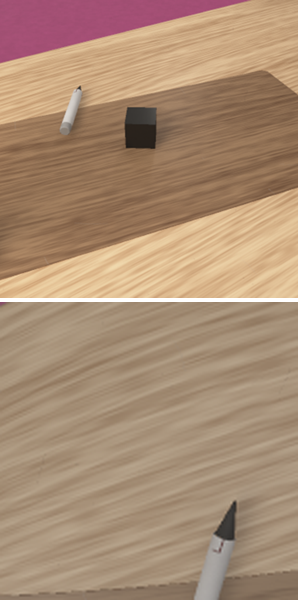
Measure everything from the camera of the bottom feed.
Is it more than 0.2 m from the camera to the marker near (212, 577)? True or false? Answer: true
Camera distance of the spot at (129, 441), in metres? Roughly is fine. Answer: 0.28
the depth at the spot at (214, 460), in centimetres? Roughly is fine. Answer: 27
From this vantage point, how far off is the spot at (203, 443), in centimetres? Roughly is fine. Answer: 27
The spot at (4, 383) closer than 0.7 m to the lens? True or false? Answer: true
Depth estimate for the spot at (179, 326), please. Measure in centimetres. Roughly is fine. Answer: 26
